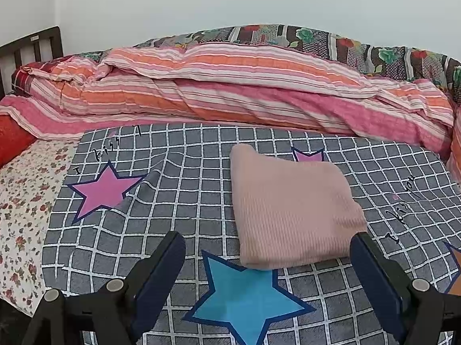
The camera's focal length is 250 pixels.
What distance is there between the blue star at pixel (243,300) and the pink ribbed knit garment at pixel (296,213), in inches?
Best guess: 5.8in.

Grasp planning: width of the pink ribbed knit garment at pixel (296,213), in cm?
19.3cm, roughly.

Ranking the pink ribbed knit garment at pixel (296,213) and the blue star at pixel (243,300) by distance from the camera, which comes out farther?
The pink ribbed knit garment is deeper.

